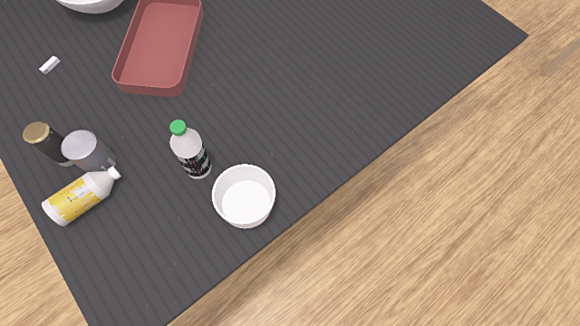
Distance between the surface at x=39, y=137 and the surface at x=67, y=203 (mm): 151
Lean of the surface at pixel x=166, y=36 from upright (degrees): 90
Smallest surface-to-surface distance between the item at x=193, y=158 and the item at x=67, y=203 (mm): 143
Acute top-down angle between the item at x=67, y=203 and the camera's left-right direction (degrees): 42
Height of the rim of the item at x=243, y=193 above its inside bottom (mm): 73
